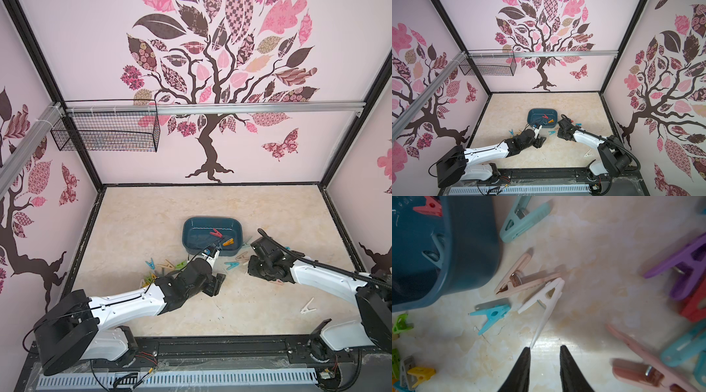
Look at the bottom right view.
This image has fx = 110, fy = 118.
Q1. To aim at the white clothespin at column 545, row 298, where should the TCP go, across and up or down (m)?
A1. left by 0.002, up by 0.026

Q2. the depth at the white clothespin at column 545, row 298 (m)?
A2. 0.124

